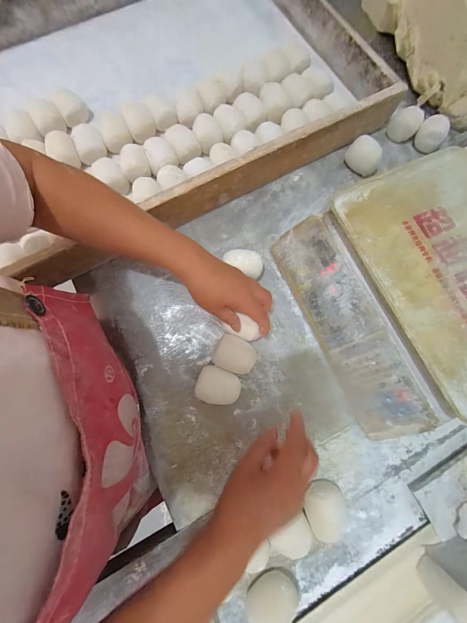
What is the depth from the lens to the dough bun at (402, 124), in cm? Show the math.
Edge pixels: (418, 106), (391, 140)
Physical size across the line of sight ≈ 8.4 cm
Size in the image = √((418 - 391)² + (140 - 106)²) = 43 px
Focal length ≈ 260 px
Distance from the camera = focal length × physical size / size in the image = 260 × 8.4 / 43 = 50.8 cm
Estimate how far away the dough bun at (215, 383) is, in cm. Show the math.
Edge pixels: (194, 388), (241, 387)
Physical size across the line of sight ≈ 6.7 cm
Size in the image = √((241 - 194)² + (388 - 387)²) = 47 px
Distance from the camera = focal length × physical size / size in the image = 260 × 6.7 / 47 = 37.1 cm
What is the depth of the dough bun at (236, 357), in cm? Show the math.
Edge pixels: (215, 346), (255, 364)
Physical size across the line of sight ≈ 6.5 cm
Size in the image = √((255 - 215)² + (364 - 346)²) = 44 px
Distance from the camera = focal length × physical size / size in the image = 260 × 6.5 / 44 = 38.4 cm
